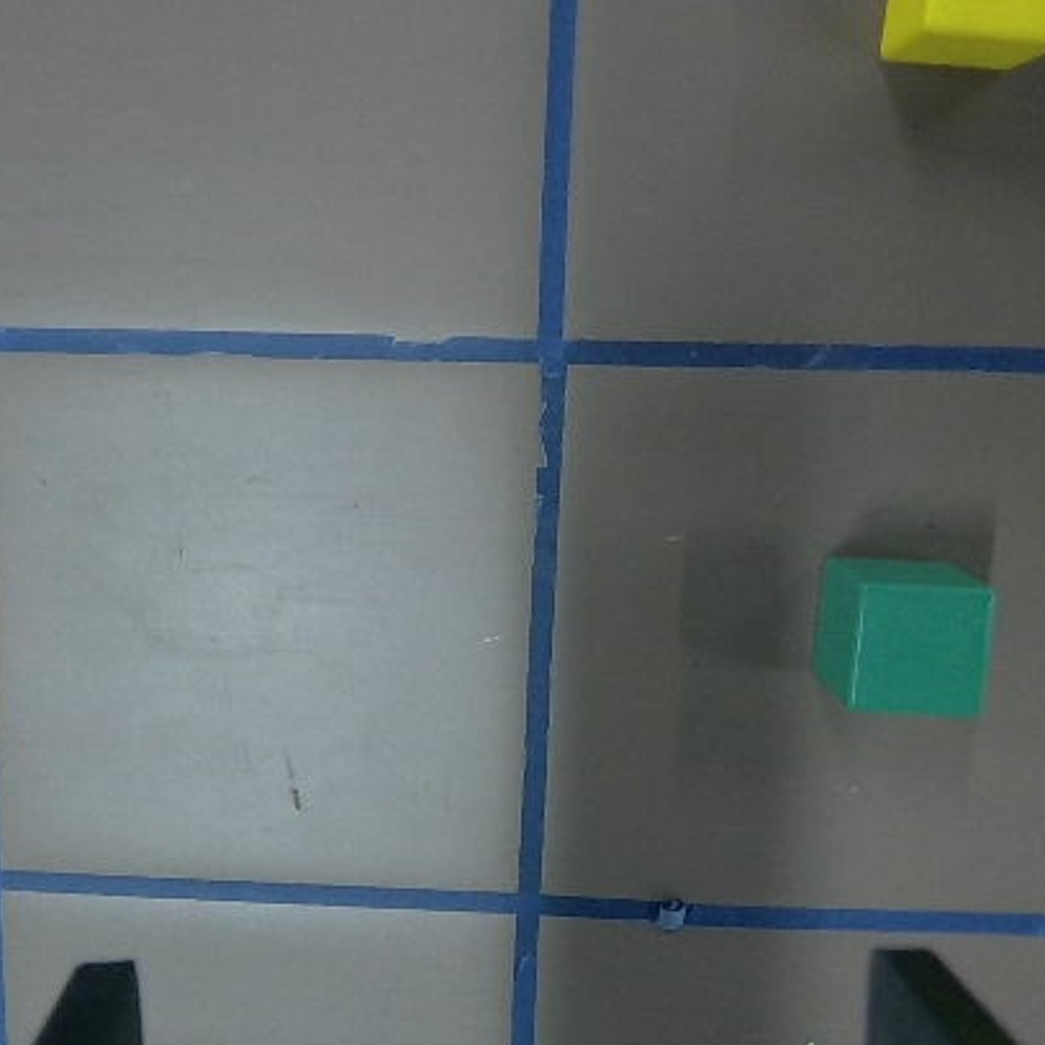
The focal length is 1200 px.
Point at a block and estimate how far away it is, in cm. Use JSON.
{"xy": [905, 627], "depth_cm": 43.2}
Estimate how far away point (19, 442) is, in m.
0.49
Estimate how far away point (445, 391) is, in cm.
47.6
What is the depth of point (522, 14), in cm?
44.0
